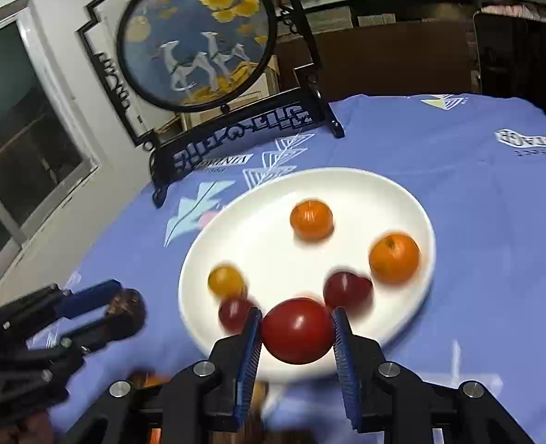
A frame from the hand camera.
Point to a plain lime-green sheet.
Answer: not visible
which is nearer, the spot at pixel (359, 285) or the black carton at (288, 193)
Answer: not in the image
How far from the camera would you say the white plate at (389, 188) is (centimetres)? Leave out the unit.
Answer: 29.1
